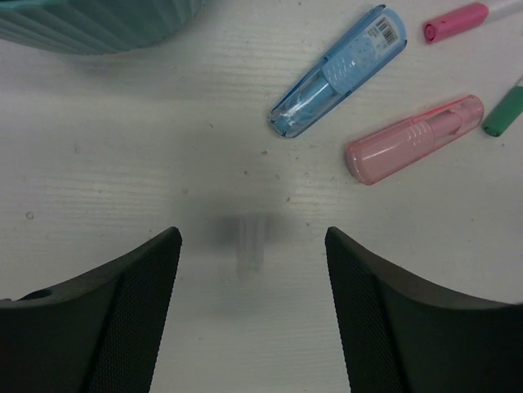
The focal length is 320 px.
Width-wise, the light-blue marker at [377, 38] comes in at 2.5 centimetres.
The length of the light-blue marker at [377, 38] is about 8.5 centimetres.
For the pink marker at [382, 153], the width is 2.4 centimetres.
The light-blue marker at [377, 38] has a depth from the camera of 16.3 centimetres.
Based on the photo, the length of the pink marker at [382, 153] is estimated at 8.8 centimetres.
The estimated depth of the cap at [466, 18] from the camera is 17.1 centimetres.
